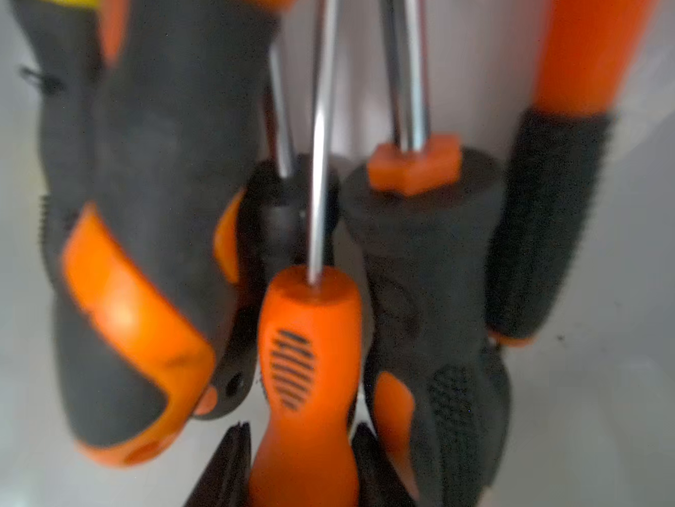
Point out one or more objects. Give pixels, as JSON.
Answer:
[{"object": "slim orange screwdriver", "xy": [309, 370]}]

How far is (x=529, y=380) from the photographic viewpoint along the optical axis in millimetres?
127

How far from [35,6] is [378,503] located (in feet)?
0.340

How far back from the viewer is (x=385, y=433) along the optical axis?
76 millimetres

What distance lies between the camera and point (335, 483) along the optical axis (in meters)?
0.071

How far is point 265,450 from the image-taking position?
0.239ft

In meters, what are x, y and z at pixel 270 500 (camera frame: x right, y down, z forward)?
(-0.014, 0.047, 0.070)

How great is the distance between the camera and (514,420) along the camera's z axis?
12.9 cm

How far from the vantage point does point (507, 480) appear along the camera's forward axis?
131mm

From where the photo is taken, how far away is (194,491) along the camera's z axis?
6.8 centimetres

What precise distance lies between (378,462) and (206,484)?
0.124ft

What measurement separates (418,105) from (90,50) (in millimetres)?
58

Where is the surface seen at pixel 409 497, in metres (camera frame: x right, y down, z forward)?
(0.014, 0.045, 0.071)

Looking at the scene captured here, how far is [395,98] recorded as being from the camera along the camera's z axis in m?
0.061
